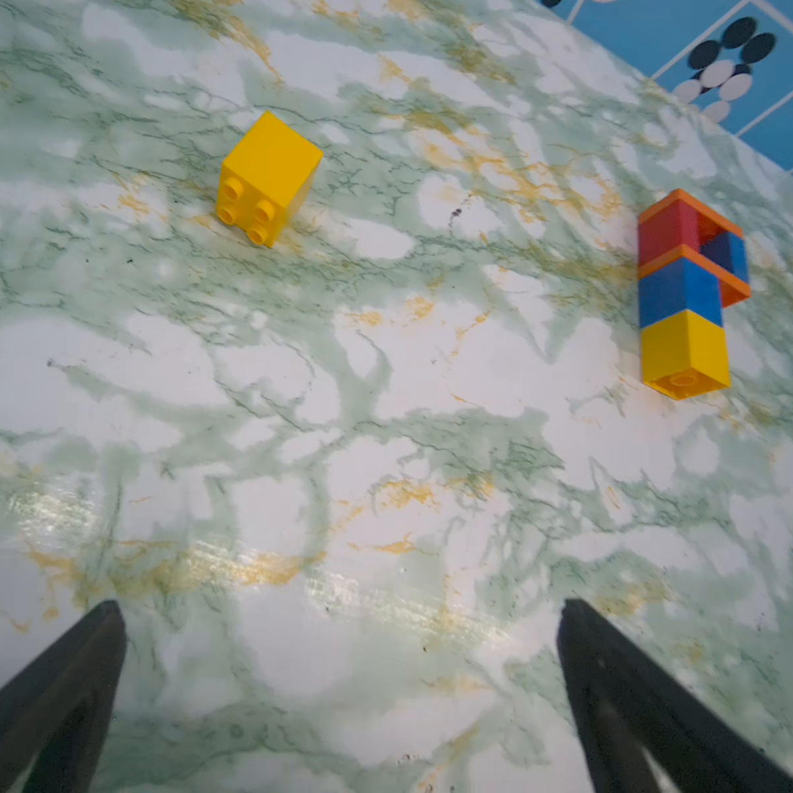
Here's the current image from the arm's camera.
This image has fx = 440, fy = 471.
**How big a vertical shift, in the end effector's frame, aims the gripper at the yellow lego brick seen at (269,166), in m? Number only. Positive means down.**
-0.075

**Camera-to-yellow lego brick seen at (269,166) range, in m? Number only.**
0.199

**Estimate how far the yellow lego brick seen at (269,166) sits to the left or right of the gripper tips. [m] Number only. Use signs: + is left.**
+0.028

